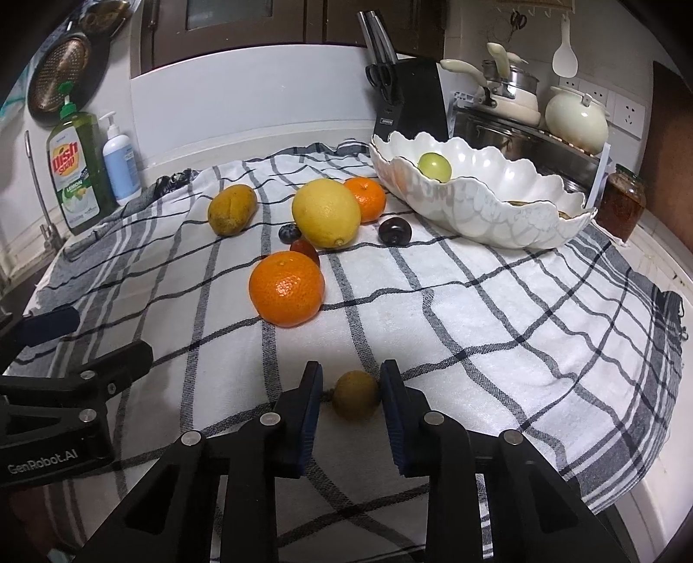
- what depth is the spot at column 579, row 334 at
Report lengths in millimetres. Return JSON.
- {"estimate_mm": 153}
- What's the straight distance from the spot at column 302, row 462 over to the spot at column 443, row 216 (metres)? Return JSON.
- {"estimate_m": 0.221}
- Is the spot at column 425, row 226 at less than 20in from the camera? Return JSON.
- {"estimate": true}
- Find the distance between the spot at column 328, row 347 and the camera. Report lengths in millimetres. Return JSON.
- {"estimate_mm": 149}
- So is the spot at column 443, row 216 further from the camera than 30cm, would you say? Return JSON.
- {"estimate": false}
